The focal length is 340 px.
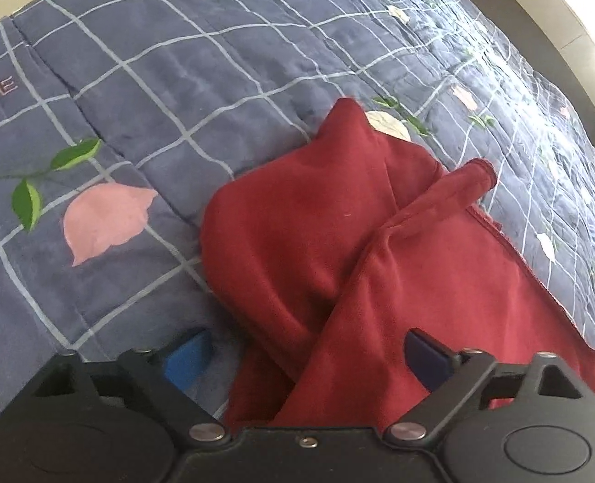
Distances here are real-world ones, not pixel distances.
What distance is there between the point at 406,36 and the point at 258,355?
0.445 metres

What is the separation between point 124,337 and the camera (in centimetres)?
13.7

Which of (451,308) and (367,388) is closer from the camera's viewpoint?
(367,388)

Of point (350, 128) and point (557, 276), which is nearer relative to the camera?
point (350, 128)

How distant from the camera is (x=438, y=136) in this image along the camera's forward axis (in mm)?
323

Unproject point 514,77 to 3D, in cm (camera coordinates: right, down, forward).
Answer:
(53.2, -41.6, 66.0)

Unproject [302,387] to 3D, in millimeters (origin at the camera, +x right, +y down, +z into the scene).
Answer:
(2, 61, 134)

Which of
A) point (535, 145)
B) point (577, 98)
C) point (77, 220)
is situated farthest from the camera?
point (577, 98)

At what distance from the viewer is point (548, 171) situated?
1.697 ft

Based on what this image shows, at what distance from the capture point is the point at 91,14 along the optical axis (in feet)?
0.592

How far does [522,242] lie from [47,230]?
0.446 metres

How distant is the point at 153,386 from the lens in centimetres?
7.6

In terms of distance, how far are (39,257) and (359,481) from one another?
161 mm

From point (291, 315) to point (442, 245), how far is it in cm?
14.5

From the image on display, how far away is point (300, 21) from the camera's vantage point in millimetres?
288

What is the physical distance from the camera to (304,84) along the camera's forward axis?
0.252 meters

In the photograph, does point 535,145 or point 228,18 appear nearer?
point 228,18

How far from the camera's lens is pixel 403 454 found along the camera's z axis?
0.053 meters

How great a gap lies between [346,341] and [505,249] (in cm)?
23.0

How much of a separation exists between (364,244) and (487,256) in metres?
0.159

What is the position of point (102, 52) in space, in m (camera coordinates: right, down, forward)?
(-0.130, -0.126, 0.177)

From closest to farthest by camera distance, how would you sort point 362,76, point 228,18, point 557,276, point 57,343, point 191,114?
point 57,343
point 191,114
point 228,18
point 362,76
point 557,276

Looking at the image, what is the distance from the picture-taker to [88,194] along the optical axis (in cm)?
15.2
